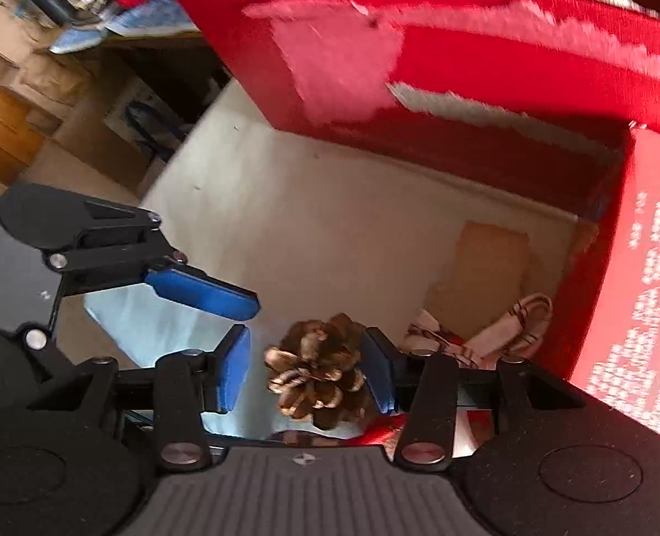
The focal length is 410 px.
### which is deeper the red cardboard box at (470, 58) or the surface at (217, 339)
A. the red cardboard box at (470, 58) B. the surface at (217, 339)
B. the surface at (217, 339)

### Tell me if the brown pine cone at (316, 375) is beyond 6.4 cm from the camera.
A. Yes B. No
A. Yes

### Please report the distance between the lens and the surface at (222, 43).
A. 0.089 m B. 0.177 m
B. 0.177 m

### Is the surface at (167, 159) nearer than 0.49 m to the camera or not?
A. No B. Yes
A. No

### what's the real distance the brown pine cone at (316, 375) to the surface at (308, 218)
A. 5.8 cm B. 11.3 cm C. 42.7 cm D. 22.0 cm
B. 11.3 cm

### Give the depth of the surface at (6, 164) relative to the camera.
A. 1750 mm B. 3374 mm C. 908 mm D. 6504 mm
A. 1750 mm

